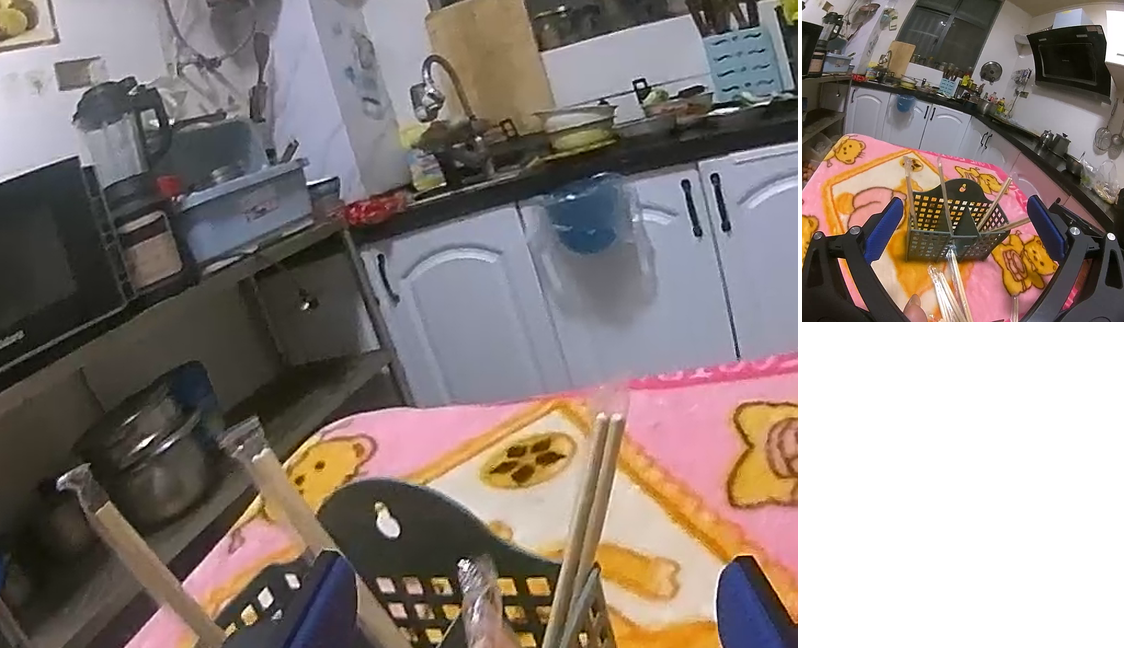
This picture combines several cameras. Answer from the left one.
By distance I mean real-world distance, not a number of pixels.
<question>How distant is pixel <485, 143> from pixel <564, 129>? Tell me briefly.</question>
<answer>The Euclidean distance from pixel <564, 129> to pixel <485, 143> measures 30 centimetres.</answer>
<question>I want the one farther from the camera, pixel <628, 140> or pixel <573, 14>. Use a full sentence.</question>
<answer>Between pixel <628, 140> and pixel <573, 14>, the object deeper in the scene is pixel <573, 14>.</answer>
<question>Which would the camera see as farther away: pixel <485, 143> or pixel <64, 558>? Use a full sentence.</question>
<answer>Of pixel <485, 143> and pixel <64, 558>, the one with the larger depth is pixel <485, 143>.</answer>
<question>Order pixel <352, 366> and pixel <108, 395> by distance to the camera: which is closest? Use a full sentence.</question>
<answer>Of pixel <108, 395> and pixel <352, 366>, the one nearer the lens is pixel <108, 395>.</answer>
